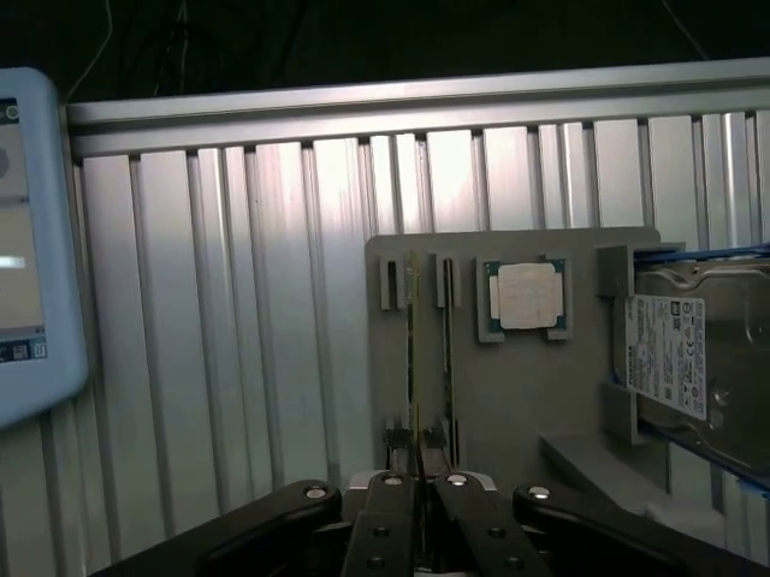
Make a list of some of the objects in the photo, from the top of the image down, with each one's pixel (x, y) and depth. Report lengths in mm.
1. light blue tablet device: [43, 350], 292 mm
2. silver hard drive: [733, 430], 216 mm

